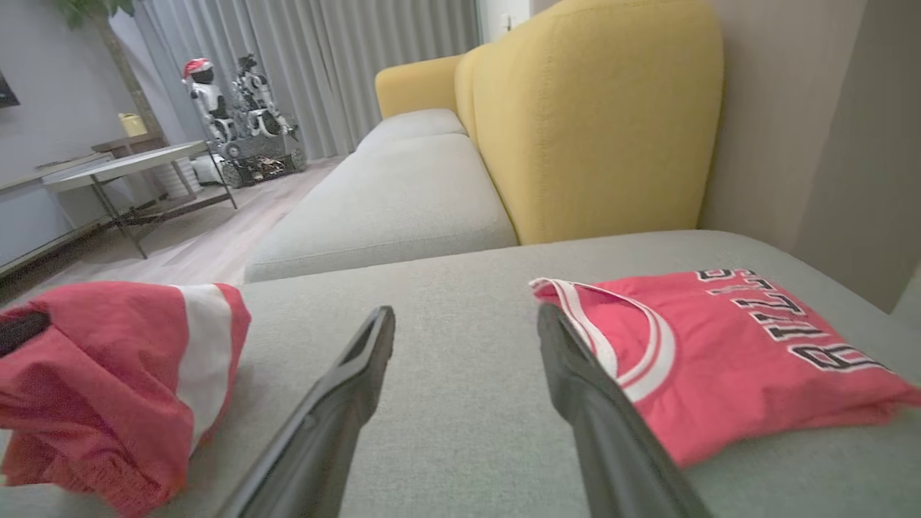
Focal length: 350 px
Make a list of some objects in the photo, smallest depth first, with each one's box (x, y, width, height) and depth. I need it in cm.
- yellow and gray sofa: [246, 0, 477, 281]; 53.0 cm
- red santa hat: [183, 58, 29, 21]; 298.4 cm
- wheeled robot: [183, 54, 124, 134]; 312.3 cm
- gray curtain: [137, 0, 341, 159]; 328.1 cm

